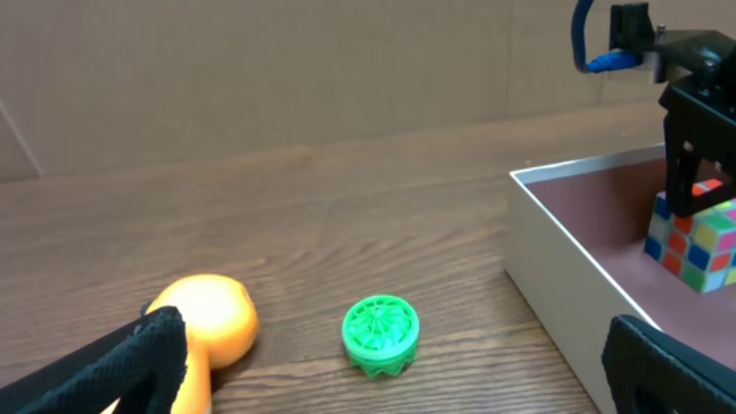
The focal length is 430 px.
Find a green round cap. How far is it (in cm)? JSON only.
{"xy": [379, 321], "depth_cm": 28.5}
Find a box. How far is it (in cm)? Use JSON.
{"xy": [580, 268], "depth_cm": 23.8}
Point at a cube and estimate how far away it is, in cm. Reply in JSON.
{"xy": [712, 247], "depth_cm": 29.4}
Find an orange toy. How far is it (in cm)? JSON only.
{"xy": [208, 296], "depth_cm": 27.2}
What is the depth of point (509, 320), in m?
0.308
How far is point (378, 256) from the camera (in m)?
0.379
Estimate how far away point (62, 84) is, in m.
0.516
